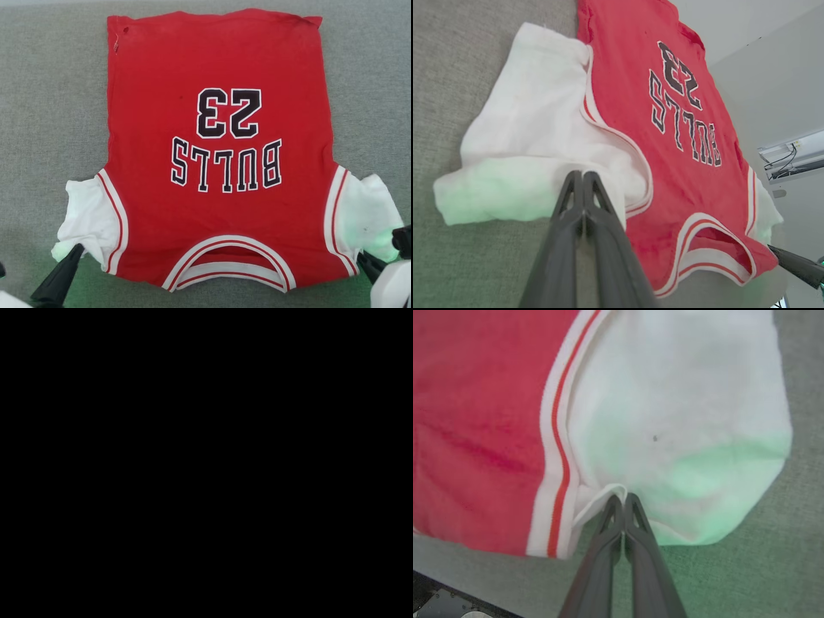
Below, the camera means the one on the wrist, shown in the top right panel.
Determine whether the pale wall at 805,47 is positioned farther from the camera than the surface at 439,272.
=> yep
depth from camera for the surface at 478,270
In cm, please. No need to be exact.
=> 11 centimeters
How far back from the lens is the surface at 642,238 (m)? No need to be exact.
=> 0.18 meters
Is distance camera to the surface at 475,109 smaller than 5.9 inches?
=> yep
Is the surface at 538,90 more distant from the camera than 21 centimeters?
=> nope
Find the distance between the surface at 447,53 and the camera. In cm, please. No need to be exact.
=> 11 centimeters
